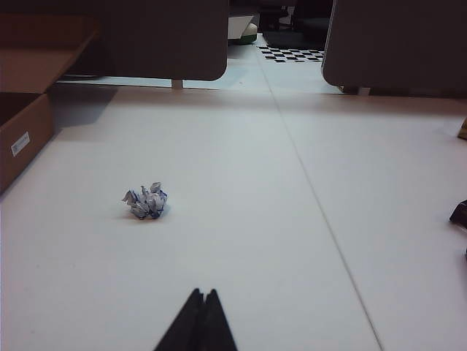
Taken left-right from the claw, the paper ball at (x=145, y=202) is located 8.9 centimeters to the left.
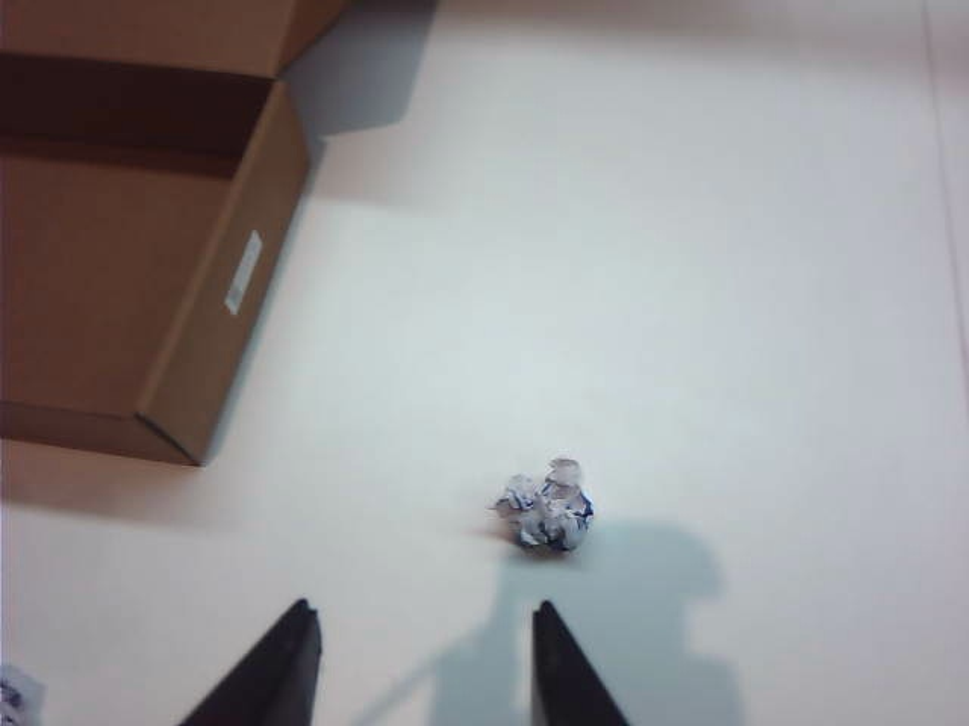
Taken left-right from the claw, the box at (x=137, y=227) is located 19.4 centimeters to the left.
